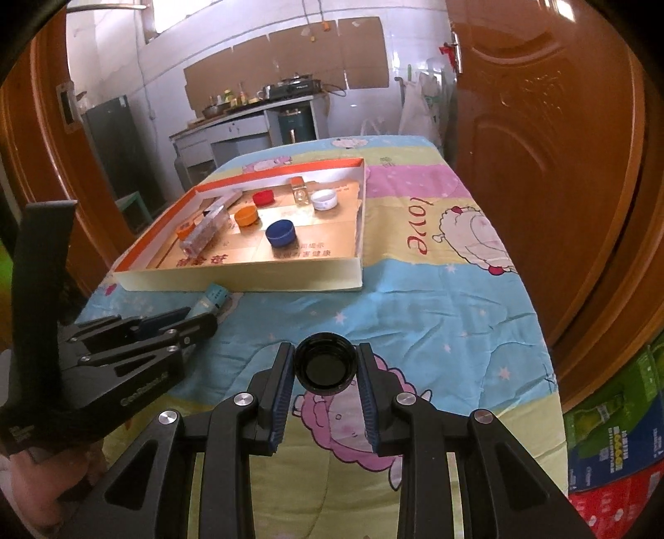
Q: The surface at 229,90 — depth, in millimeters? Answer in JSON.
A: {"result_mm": 1645}
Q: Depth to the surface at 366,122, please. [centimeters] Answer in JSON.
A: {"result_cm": 113.9}
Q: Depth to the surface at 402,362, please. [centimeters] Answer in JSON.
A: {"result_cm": 15.1}
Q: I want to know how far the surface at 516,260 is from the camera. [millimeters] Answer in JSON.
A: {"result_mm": 546}
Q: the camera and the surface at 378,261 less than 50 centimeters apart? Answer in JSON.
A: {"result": true}
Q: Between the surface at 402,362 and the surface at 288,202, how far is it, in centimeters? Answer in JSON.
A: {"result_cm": 25.1}
